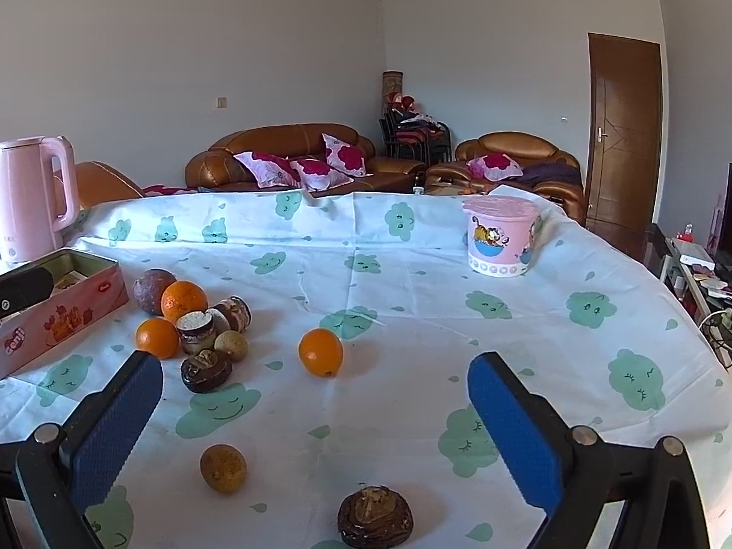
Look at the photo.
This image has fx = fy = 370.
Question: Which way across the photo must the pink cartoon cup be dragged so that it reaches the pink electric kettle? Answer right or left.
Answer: Left

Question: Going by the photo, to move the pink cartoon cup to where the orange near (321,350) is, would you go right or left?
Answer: Left

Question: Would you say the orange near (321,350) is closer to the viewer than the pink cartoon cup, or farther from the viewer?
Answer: Closer

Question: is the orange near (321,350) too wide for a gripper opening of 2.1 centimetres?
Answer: Yes

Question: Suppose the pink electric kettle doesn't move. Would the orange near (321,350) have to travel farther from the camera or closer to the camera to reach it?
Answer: Farther

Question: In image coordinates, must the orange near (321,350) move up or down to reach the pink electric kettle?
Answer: Up

